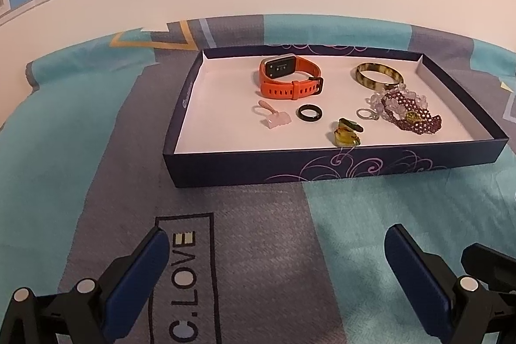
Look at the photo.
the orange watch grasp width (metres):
0.062
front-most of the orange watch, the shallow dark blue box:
shallow dark blue box
